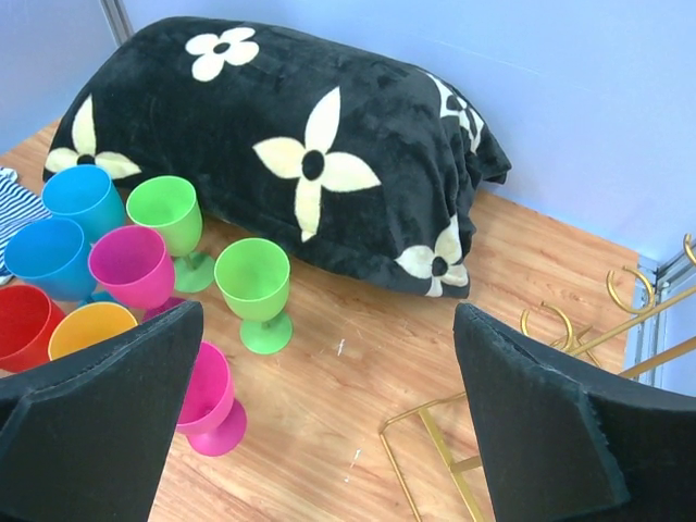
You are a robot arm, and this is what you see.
<question>How far forward until the jaws are level with the flowered black pillow at (334, 149), in inches? Round it. Write numbers in words.</question>
<answer>Fourteen inches</answer>
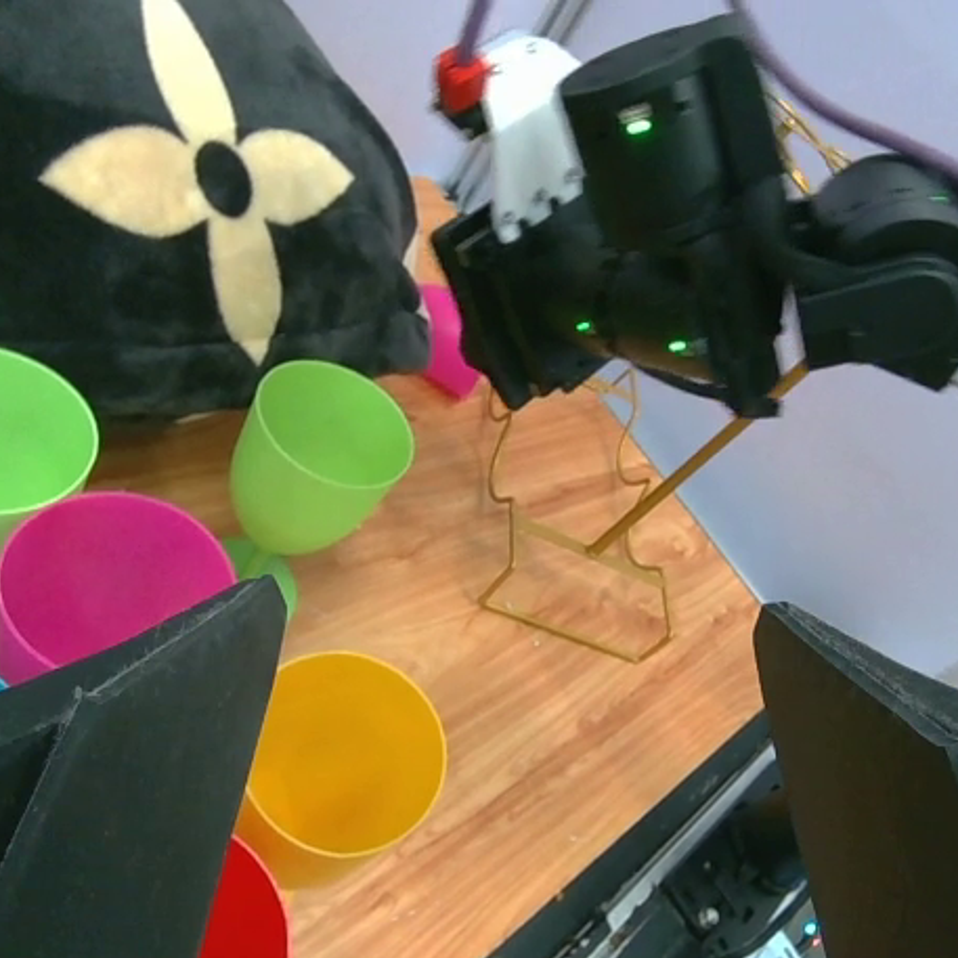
<question>How far forward until the jaws are level with the flowered black pillow at (141, 193), in inches? Round it. Write numbers in words.</question>
<answer>Eleven inches</answer>
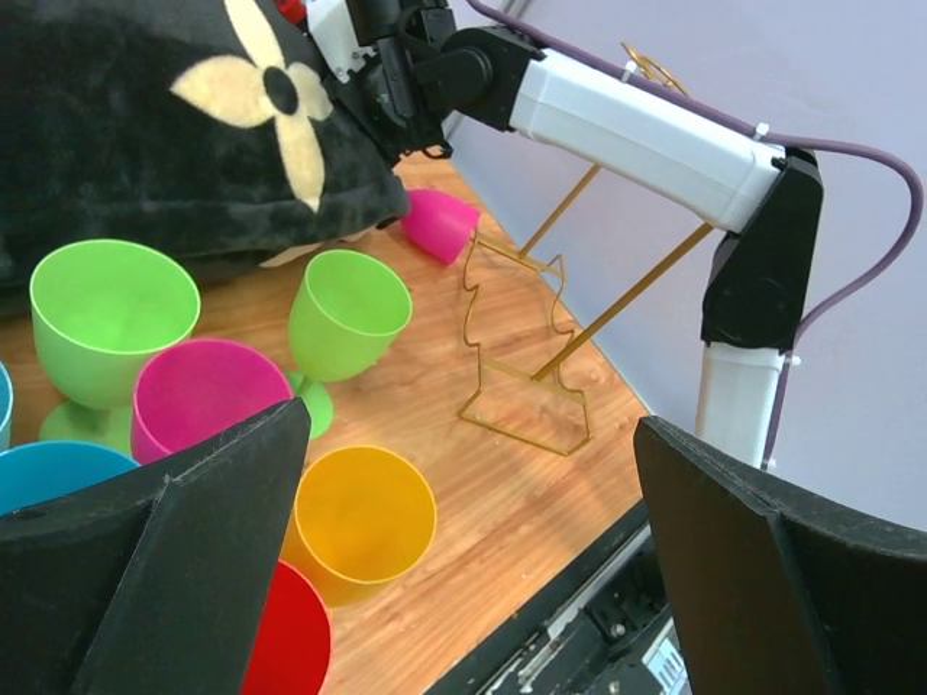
<question>How far forward until the jaws are level with the flowered black pillow at (175, 126), in inches? Round it. Write numbers in words.</question>
<answer>Eleven inches</answer>
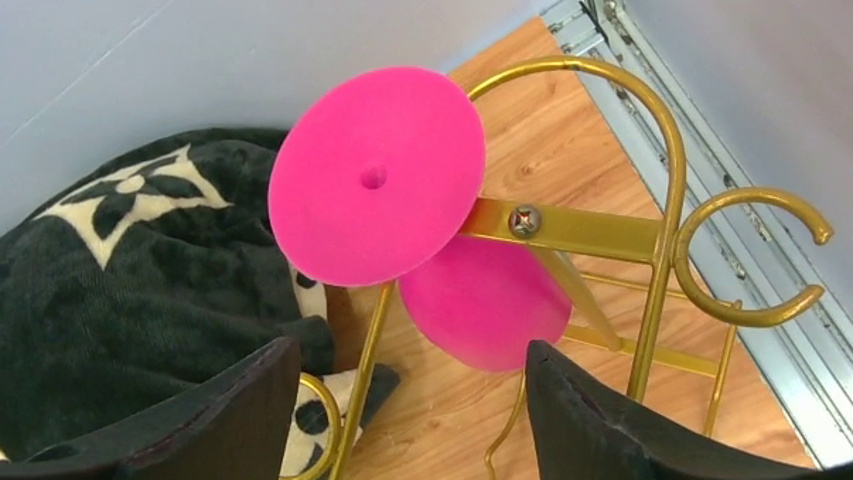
<question>How far forward until the jaws are level with the gold rack at (556, 232), in inches? Round it. Write numbers in words.</question>
<answer>One inch</answer>
